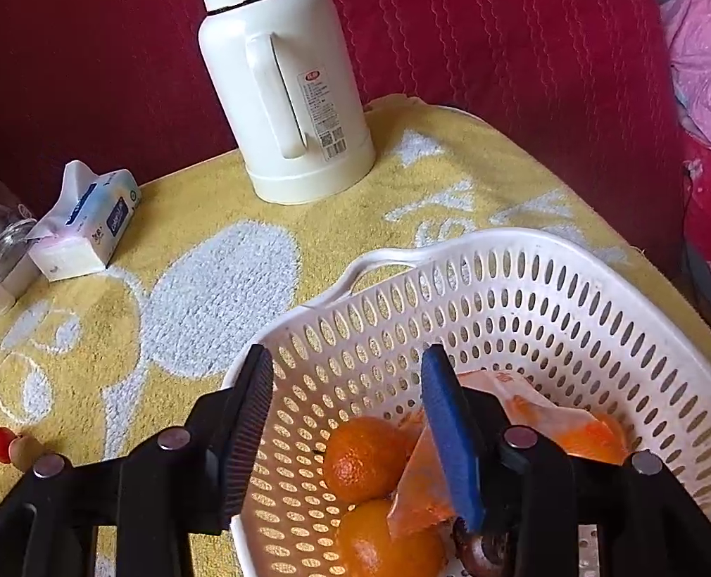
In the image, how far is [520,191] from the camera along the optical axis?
326mm

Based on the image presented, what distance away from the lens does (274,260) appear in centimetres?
32.0

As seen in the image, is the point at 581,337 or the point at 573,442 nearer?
the point at 573,442

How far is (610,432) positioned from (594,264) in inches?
2.70

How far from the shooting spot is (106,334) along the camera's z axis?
30.3cm

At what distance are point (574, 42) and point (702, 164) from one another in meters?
0.490

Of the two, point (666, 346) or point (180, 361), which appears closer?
point (666, 346)

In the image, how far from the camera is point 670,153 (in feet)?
2.815

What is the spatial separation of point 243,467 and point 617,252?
274 mm

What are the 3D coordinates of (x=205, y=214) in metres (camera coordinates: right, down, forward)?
(-0.150, -0.072, 0.409)

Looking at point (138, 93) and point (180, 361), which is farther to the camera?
point (138, 93)

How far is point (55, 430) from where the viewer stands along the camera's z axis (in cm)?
24.9

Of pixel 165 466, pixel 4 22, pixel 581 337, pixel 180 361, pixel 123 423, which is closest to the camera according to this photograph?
pixel 165 466

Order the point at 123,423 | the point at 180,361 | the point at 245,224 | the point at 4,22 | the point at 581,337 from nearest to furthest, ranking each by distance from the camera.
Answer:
the point at 581,337, the point at 123,423, the point at 180,361, the point at 245,224, the point at 4,22

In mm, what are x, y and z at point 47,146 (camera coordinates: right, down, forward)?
(-736, -323, 800)

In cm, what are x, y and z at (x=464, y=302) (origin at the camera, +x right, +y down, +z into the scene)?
(5.3, 0.7, 20.6)

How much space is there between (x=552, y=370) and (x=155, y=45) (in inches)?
35.65

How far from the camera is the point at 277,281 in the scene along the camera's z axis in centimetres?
30.5

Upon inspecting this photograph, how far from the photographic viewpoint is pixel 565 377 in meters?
0.188

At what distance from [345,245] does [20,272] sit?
0.378 m

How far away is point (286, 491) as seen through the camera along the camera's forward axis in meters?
0.157

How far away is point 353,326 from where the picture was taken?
193mm

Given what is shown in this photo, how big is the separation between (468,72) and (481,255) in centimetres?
74.3
